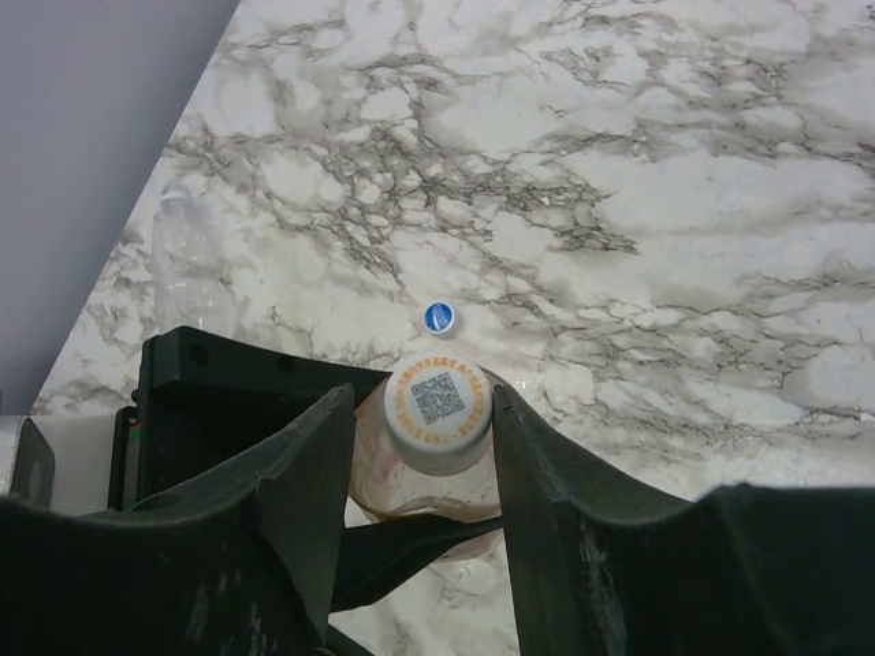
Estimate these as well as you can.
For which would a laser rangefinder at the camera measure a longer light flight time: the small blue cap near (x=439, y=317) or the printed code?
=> The small blue cap.
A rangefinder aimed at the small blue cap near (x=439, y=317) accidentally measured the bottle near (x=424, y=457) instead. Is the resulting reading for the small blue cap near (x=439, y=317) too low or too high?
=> Too low.
